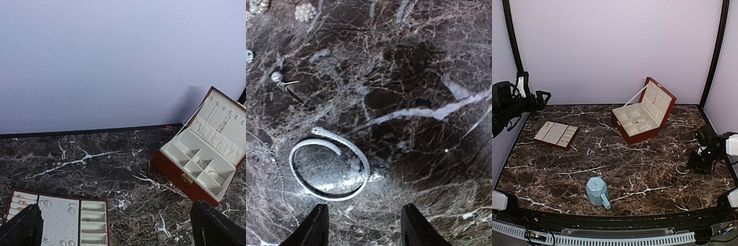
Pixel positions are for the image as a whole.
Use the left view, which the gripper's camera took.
Input: I want to know the distance between the gripper fingertips and the flat brown tray at [44, 194]. Answer in centimetres.
Output: approx. 32.5 cm
Input: I want to know the distance between the gripper fingertips and the red jewelry box at [177, 173]. Answer in centimetres.
Output: approx. 42.2 cm
